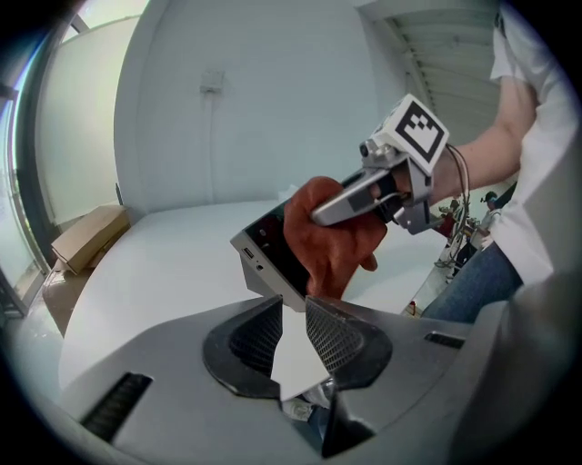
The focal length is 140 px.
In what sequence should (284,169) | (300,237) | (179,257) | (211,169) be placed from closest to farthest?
1. (300,237)
2. (179,257)
3. (211,169)
4. (284,169)

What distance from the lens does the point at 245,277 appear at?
19.3cm

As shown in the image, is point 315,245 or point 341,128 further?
point 341,128

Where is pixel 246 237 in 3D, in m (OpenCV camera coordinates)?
(-0.049, 0.007, 0.139)

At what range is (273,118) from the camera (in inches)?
19.72

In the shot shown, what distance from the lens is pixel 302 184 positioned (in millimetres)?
723

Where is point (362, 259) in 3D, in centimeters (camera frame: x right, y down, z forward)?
(9.6, 4.0, 17.8)

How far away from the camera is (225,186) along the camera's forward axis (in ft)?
1.776

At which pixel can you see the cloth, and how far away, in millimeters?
[336,250], 168 millimeters

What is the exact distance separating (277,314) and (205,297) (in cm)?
15.0

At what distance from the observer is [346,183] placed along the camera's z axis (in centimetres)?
19.3

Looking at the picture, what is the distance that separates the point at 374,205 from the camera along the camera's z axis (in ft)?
0.456

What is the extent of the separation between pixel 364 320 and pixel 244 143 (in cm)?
64.7

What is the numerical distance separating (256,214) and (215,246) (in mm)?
207

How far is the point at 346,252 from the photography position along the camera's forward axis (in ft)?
0.558

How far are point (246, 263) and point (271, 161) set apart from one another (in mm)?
551

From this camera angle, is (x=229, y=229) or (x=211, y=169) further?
(x=211, y=169)

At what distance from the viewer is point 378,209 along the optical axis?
0.164 m
